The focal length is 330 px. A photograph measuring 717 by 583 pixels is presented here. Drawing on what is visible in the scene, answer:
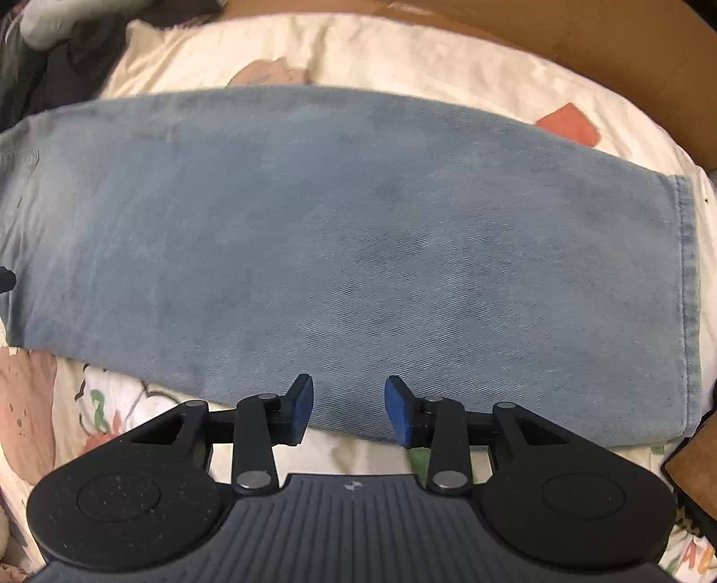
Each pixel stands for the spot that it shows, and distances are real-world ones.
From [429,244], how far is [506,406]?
5.26 inches

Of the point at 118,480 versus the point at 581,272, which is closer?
the point at 118,480

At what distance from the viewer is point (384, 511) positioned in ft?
0.17

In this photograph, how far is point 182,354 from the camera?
0.672 feet

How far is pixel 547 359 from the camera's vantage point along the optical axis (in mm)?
181

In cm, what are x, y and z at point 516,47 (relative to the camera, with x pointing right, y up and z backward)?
(18.8, 30.6, -26.3)

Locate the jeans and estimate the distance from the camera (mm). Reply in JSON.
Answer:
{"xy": [358, 250], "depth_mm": 206}

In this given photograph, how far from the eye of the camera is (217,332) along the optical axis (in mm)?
206

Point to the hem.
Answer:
[685, 305]

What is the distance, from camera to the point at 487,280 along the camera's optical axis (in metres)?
0.20

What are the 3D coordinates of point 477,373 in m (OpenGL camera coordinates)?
(0.071, -0.039, -0.184)

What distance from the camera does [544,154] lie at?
7.96 inches

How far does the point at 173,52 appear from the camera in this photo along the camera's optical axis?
26.5 cm

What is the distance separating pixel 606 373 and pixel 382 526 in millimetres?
209

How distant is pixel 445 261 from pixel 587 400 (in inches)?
5.30

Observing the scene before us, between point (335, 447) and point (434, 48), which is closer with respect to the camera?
point (335, 447)

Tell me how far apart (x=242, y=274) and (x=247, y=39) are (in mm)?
275

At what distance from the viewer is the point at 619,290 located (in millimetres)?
183

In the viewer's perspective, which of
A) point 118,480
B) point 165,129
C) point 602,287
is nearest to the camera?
point 118,480
